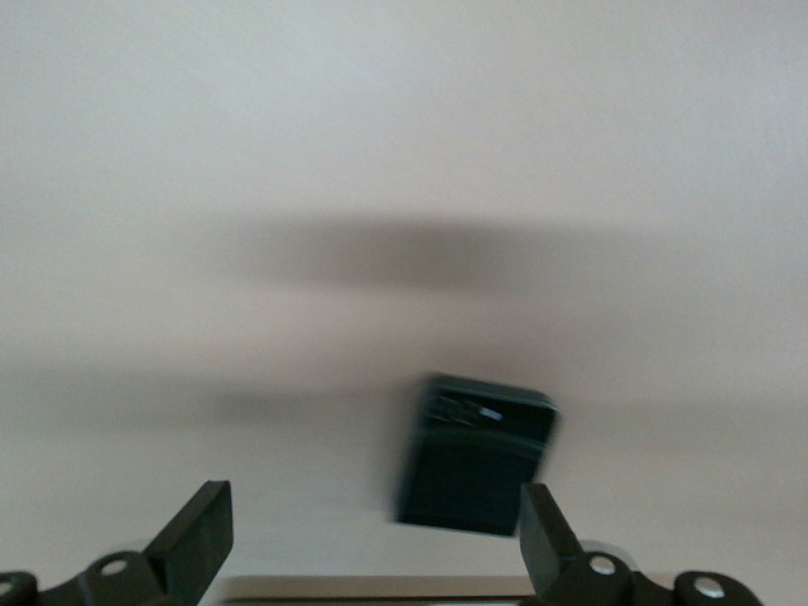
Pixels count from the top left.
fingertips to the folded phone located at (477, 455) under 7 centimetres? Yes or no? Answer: no
